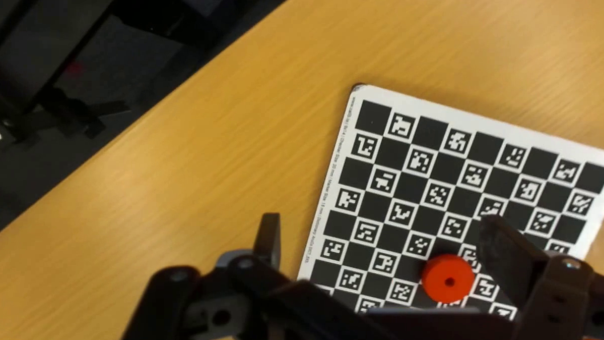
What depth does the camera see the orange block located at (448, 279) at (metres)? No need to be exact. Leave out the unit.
0.27
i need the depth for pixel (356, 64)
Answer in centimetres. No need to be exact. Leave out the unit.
25
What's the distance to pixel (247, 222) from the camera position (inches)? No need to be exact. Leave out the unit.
11
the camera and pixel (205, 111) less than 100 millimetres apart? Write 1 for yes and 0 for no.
0
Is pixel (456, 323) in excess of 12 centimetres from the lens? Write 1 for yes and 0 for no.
0
